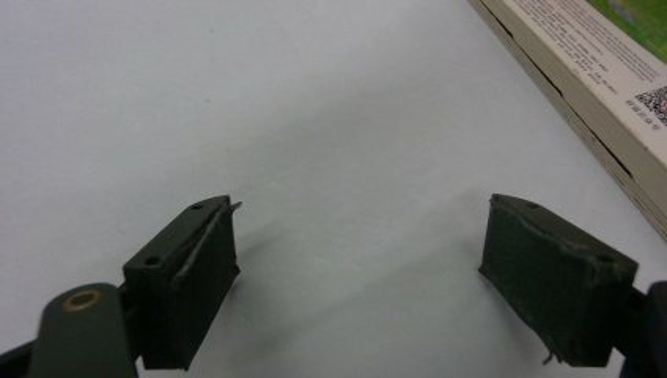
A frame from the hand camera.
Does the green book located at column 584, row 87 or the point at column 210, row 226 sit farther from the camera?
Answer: The green book located at column 584, row 87
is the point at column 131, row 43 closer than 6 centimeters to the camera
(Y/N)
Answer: N
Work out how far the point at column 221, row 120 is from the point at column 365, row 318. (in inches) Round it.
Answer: Approximately 3 inches
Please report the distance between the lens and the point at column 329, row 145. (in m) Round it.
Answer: Approximately 0.12 meters
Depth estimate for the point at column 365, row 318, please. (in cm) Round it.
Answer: Approximately 10 centimeters
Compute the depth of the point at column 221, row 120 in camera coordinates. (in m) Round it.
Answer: Approximately 0.13 meters
